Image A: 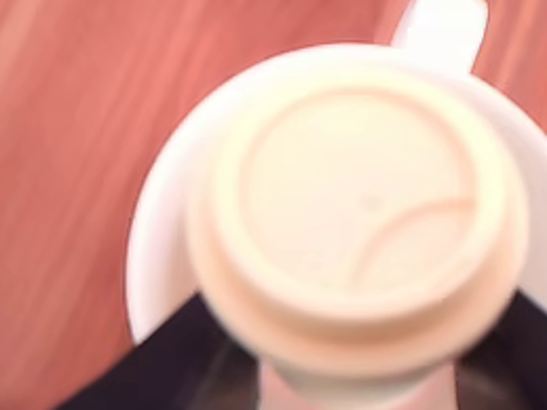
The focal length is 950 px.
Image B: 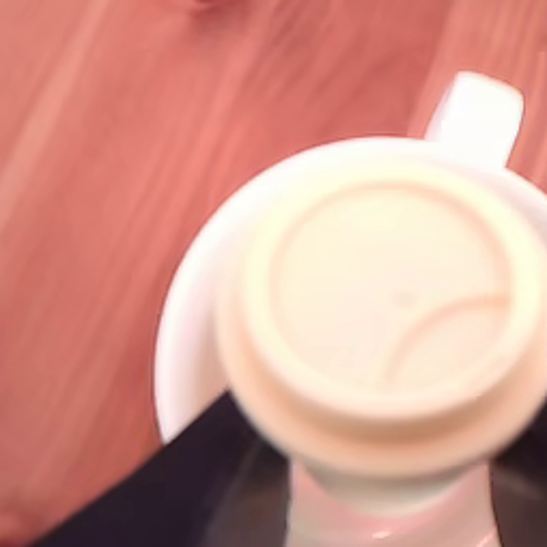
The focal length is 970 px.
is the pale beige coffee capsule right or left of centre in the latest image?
Right
